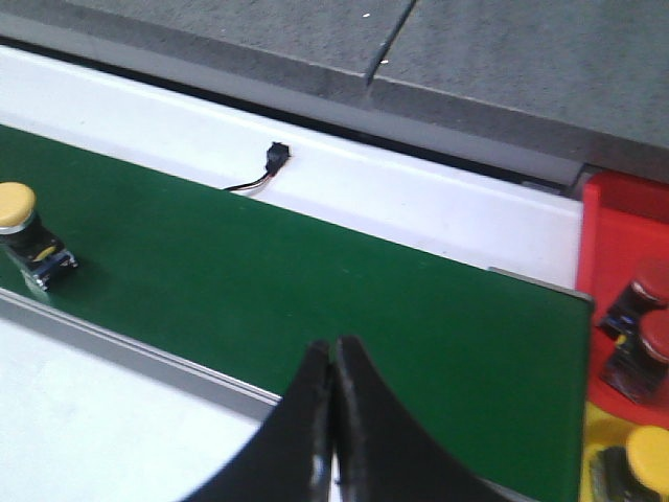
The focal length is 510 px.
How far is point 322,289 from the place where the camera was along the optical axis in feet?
1.258

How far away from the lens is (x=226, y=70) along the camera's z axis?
576 millimetres

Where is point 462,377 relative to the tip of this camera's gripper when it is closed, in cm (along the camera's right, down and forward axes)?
(8.4, 6.0, 22.7)

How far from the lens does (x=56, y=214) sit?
42.8 cm

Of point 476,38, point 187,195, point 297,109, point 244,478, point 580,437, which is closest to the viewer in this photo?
point 244,478

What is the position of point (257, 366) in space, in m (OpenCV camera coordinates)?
(-0.049, 0.086, 0.346)

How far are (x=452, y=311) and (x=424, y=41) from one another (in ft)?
1.033

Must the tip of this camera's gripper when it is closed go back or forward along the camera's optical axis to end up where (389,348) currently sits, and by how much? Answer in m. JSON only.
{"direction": "forward", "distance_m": 0.239}

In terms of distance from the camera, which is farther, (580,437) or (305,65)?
(305,65)

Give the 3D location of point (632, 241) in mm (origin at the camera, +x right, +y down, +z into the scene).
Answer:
(290, 2, 500)

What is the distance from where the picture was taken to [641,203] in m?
0.508

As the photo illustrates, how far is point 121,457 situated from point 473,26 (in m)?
0.533

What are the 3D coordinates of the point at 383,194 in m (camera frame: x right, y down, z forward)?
(0.055, -0.047, 0.539)

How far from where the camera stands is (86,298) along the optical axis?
37.8cm

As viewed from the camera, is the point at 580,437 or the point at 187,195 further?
the point at 187,195

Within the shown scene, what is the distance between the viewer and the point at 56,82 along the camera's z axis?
65.6 centimetres

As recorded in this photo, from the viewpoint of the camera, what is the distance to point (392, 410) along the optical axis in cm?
8.2

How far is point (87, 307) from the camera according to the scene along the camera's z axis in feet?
1.224

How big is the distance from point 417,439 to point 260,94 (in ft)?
1.862

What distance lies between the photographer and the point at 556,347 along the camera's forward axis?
35.7cm

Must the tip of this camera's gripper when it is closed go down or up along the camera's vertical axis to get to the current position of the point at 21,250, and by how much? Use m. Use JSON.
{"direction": "up", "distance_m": 0.024}

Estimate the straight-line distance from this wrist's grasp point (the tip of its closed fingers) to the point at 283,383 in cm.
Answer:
23.4

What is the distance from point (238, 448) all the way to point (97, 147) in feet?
1.232

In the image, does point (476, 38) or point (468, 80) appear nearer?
point (468, 80)

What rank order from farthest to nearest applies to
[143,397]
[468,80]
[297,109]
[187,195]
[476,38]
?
1. [297,109]
2. [476,38]
3. [468,80]
4. [187,195]
5. [143,397]

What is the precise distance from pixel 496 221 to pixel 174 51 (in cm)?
39.8

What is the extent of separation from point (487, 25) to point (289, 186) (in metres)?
0.283
